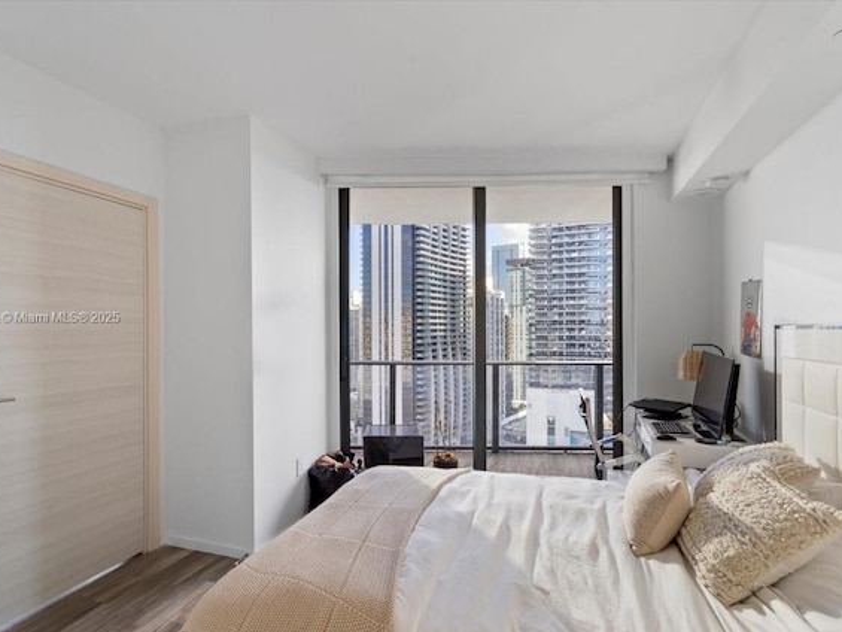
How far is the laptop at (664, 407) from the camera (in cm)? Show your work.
Edge pixels: (628, 404), (684, 411)
Real size ≈ 36.6 cm
Apparent size = sqrt((684 - 628)^2 + (411 - 404)^2) = 56 px
Focal length ≈ 500 px
Depth = focal length * real size / apparent size = 500 * 36.6 / 56 = 326.8 cm
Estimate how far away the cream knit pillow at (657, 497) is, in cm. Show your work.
Edge pixels: (657, 454), (656, 553)
Real size ≈ 31.0 cm
Apparent size = sqrt((657 - 656)^2 + (553 - 454)^2) = 99 px
Depth = focal length * real size / apparent size = 500 * 31.0 / 99 = 156.6 cm
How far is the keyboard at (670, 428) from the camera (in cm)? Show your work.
Edge pixels: (651, 428), (687, 427)
Real size ≈ 20.7 cm
Apparent size = sqrt((687 - 651)^2 + (428 - 427)^2) = 36 px
Depth = focal length * real size / apparent size = 500 * 20.7 / 36 = 287.5 cm
